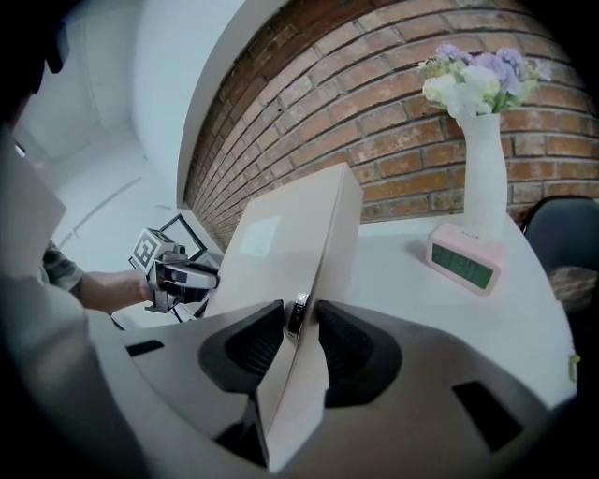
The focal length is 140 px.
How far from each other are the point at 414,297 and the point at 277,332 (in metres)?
0.24

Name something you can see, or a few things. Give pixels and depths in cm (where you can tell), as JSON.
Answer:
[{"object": "box", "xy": [282, 244], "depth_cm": 14.7}, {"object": "brick wall", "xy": [393, 104]}]

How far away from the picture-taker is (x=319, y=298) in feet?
0.37

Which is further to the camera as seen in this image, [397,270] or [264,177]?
[264,177]

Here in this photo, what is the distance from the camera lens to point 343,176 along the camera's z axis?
0.462 feet

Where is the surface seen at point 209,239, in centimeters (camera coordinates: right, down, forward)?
(-137.9, 7.3, 192.4)

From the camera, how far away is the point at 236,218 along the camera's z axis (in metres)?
0.99

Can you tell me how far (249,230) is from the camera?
21.1cm

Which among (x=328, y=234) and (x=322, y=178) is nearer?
(x=328, y=234)

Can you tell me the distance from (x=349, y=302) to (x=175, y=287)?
14.10 inches

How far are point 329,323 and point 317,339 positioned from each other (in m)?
0.03

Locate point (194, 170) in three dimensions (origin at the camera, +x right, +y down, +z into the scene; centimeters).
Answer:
(-87.0, -51.9, 94.3)

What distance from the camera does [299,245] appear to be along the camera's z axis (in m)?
0.13

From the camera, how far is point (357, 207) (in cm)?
14.9

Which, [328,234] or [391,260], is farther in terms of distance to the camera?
[391,260]

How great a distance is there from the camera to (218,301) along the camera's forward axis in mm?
194

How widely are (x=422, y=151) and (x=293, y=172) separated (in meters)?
0.40

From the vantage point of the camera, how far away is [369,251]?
1.146 ft
